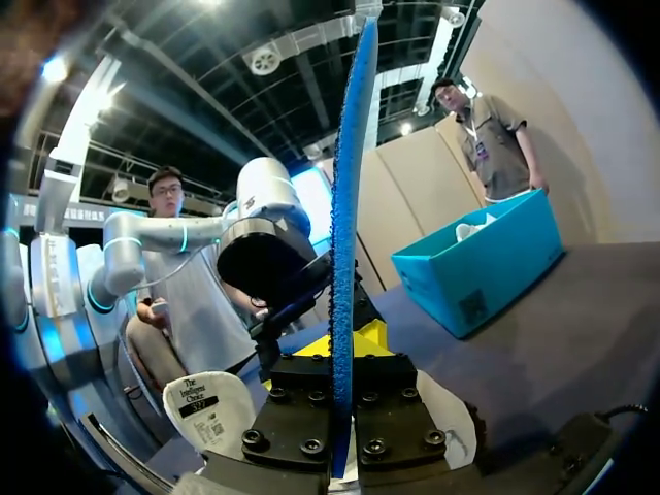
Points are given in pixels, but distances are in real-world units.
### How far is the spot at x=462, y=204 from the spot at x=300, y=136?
16.2ft

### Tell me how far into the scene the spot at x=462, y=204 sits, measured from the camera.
6.8ft

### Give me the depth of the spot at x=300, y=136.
17.6ft

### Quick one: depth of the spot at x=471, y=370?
0.7ft

